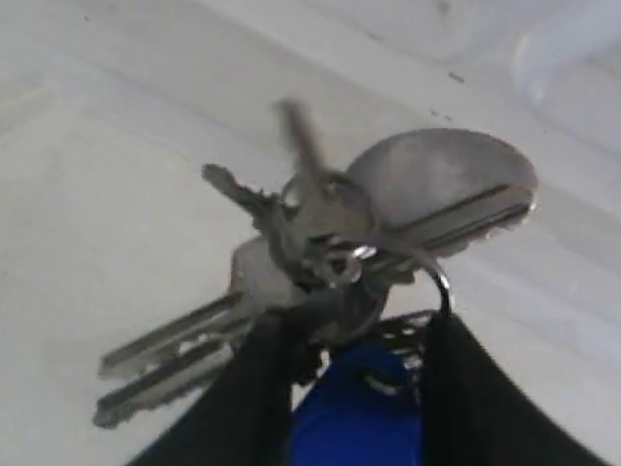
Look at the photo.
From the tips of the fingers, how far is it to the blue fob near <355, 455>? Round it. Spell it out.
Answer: Two centimetres.
